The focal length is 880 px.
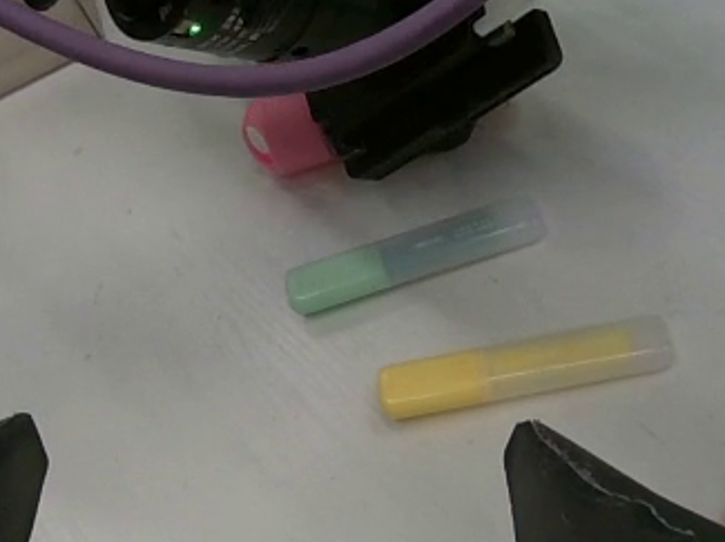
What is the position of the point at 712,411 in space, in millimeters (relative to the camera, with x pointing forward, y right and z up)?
(341, 135, -55)

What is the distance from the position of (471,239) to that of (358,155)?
65mm

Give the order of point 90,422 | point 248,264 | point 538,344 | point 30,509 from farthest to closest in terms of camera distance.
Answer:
1. point 248,264
2. point 90,422
3. point 538,344
4. point 30,509

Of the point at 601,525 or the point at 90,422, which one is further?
the point at 90,422

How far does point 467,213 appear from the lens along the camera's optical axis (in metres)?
0.409

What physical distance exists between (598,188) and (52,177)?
0.309 m

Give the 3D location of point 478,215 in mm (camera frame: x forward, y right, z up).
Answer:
(404, 52, 25)

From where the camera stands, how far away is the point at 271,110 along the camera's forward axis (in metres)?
0.437

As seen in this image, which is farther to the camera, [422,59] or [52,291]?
[52,291]

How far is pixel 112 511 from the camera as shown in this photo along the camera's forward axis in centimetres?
38.2

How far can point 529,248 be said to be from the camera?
1.319 feet

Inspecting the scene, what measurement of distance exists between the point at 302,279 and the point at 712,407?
0.181m

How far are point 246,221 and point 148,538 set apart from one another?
6.62 inches

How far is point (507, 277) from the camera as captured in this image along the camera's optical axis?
15.62 inches

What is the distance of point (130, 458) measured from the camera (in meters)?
0.395

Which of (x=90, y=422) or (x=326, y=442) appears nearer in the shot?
(x=326, y=442)

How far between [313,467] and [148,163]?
21.7 cm

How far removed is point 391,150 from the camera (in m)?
0.369

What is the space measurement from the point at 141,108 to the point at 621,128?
273 millimetres

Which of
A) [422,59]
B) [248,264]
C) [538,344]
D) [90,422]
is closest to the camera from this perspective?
[422,59]

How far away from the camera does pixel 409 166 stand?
1.462 feet

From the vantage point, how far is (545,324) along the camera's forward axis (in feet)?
1.246

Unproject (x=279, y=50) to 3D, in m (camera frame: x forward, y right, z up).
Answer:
(0.292, -0.027, 0.072)
